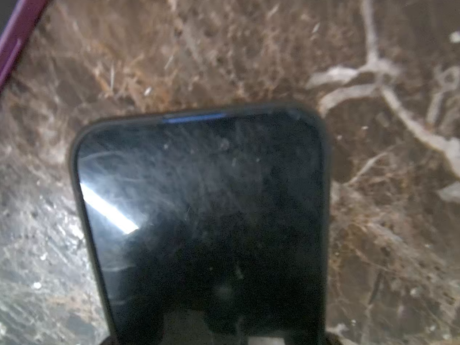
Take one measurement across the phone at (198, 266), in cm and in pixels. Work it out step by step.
True size: about 7.3 cm
Endpoints: (93, 266), (326, 266)
Size in the image = 326 - 93 = 233 px
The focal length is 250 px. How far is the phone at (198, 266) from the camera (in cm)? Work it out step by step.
Distance from the camera = focal length * true size / size in the image = 250 * 7.3 / 233 = 7.8 cm
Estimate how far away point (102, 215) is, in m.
0.072
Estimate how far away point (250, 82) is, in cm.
9.2
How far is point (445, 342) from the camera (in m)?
0.117
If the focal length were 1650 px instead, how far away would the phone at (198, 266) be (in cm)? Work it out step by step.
Distance from the camera = focal length * true size / size in the image = 1650 * 7.3 / 233 = 51.7 cm
